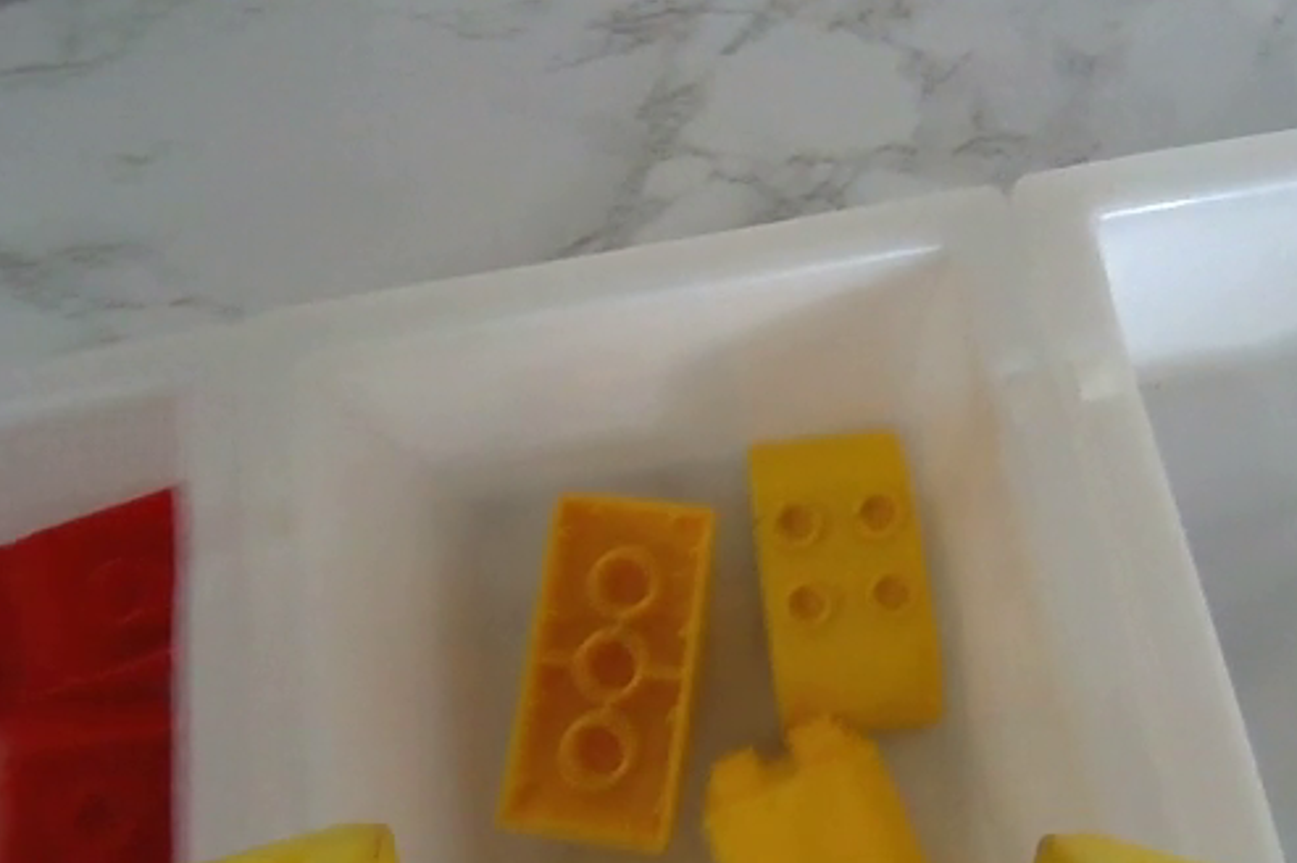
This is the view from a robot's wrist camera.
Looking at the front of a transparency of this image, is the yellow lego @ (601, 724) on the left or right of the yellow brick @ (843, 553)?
left
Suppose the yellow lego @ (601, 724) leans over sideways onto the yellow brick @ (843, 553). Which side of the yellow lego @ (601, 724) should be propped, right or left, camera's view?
right
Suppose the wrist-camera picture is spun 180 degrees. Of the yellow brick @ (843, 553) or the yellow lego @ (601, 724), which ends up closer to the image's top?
the yellow lego
